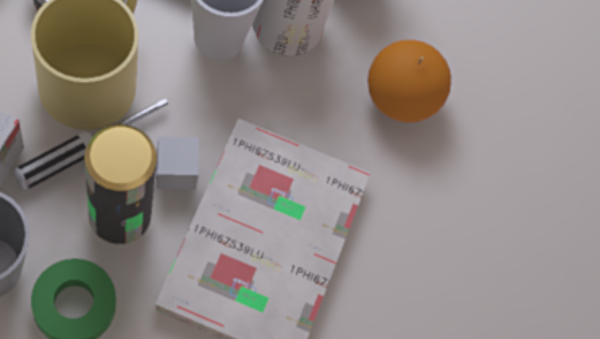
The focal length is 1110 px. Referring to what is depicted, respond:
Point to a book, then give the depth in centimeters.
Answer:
(264, 244), 92.3 centimeters

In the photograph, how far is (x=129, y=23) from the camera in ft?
2.99

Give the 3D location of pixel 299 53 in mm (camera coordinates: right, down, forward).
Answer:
(-1, -106, 1009)

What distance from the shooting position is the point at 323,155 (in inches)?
37.88

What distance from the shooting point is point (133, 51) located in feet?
2.91

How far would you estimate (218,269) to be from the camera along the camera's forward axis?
0.91 meters

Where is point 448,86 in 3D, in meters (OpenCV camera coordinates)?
(0.129, -0.072, 0.970)

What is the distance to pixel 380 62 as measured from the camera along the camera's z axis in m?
0.97

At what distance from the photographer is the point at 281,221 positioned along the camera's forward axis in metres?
0.93

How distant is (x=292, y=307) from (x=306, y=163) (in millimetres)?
128

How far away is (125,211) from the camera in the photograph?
847 millimetres

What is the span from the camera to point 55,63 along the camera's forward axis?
38.26 inches
